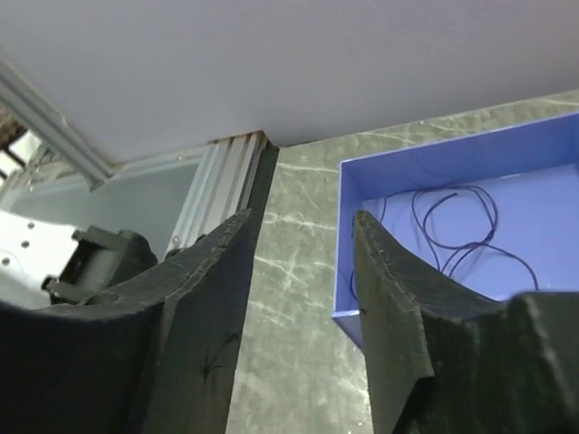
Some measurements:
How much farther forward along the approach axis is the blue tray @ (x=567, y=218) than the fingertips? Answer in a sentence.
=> The along-axis distance from the fingertips to the blue tray @ (x=567, y=218) works out to 13.4 cm.
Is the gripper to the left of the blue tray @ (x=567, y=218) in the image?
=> yes
